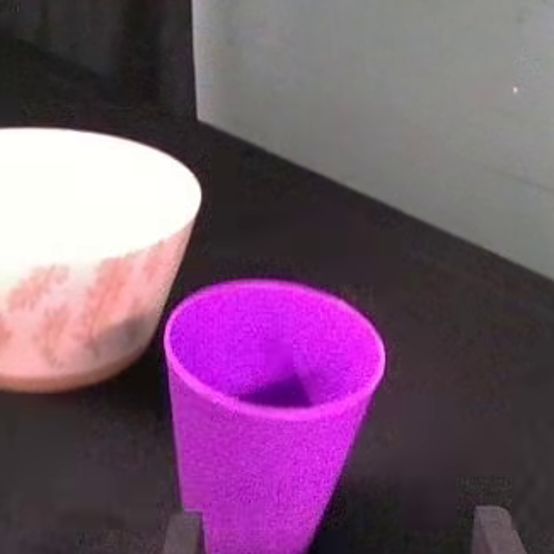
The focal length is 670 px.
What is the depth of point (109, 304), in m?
0.259
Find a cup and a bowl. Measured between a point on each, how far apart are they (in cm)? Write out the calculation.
Cup: pixel (268, 421), depth ≈ 17.3 cm
Bowl: pixel (29, 259), depth ≈ 22.9 cm
Offset in the image plane ≈ 9.4 cm
Depth offset = 22.9 - 17.3 = 5.6 cm
Distance = √(offset in the image plane² + depth offset²) = √(9.4² + 5.6²) = 10.9 cm
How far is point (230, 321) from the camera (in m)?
0.225
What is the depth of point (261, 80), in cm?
93.8
